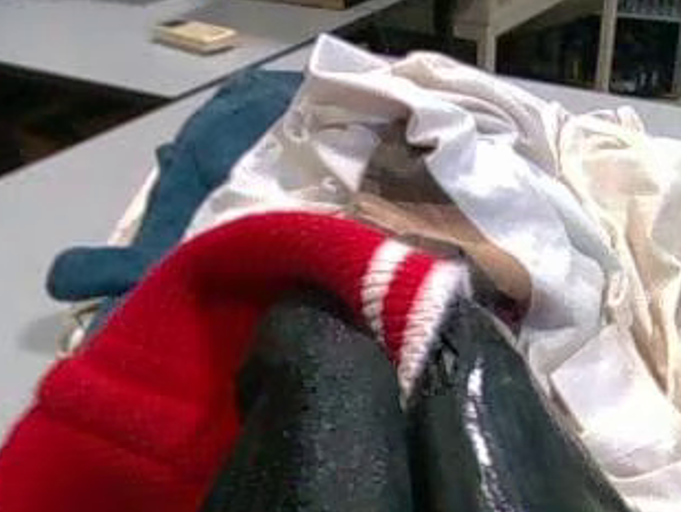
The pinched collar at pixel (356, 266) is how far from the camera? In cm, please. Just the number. 8.1
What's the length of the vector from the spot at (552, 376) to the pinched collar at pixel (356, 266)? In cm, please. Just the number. 34.8
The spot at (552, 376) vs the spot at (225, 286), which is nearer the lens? spot at (225, 286)
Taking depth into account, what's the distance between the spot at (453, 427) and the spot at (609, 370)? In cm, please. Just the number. 37.2
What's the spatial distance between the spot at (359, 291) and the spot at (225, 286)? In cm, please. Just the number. 2.0
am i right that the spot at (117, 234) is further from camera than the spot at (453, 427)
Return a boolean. true
